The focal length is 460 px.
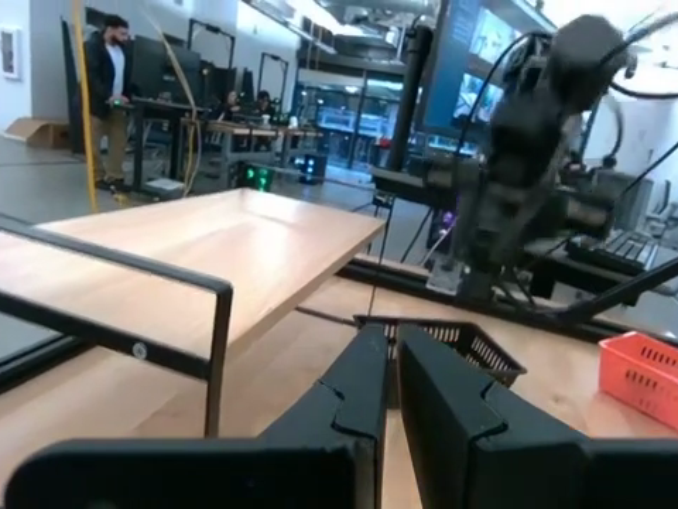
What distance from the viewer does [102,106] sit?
11.694ft

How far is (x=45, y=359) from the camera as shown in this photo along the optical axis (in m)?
0.408

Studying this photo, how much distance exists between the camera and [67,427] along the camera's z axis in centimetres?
34.5

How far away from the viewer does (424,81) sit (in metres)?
1.133

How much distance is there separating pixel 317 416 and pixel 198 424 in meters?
0.351

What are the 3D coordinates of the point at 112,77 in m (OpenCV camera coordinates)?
(-1.731, -1.355, 3.516)

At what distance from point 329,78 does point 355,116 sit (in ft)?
1.377

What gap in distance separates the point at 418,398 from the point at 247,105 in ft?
14.729

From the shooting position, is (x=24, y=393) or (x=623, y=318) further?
(x=623, y=318)

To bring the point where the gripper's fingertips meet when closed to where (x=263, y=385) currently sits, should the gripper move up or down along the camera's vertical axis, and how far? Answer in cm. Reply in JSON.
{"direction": "down", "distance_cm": 10.7}

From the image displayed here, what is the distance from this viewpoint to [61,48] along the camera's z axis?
4549 mm

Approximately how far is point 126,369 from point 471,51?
111.5cm

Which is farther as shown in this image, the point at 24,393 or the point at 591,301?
the point at 591,301

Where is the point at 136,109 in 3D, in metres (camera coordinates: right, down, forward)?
(-1.565, -1.120, 3.558)

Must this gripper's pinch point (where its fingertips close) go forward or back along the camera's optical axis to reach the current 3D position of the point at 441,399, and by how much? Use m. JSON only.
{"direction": "back", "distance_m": 0.038}

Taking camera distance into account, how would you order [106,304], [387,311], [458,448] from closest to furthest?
[458,448]
[106,304]
[387,311]

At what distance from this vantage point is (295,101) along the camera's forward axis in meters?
4.286

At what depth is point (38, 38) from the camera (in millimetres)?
4445

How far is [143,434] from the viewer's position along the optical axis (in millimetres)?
352

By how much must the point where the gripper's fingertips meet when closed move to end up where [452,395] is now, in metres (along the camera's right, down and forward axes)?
(0.006, 0.001, -0.039)

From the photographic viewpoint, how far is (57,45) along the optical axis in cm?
452.1

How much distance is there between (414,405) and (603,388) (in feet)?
1.875

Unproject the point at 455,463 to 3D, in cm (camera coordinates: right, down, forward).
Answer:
(1.7, 3.0, 6.6)

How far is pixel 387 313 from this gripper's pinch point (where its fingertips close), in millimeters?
572

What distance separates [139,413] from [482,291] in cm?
54.8

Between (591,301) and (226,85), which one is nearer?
(591,301)

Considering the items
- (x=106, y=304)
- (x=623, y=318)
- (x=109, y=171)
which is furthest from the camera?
(x=109, y=171)
